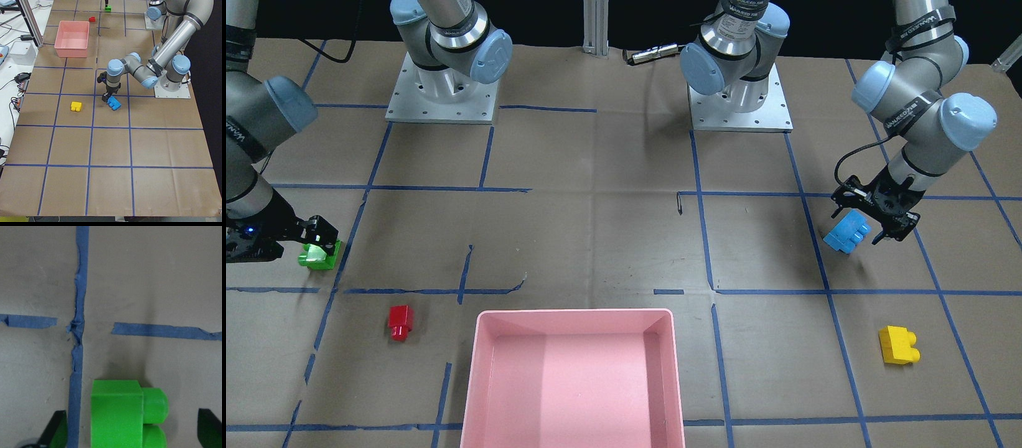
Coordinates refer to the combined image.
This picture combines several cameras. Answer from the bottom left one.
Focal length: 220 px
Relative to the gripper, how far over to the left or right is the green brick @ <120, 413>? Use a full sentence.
The left/right displacement of the green brick @ <120, 413> relative to the tool tip is 8 millimeters to the left.
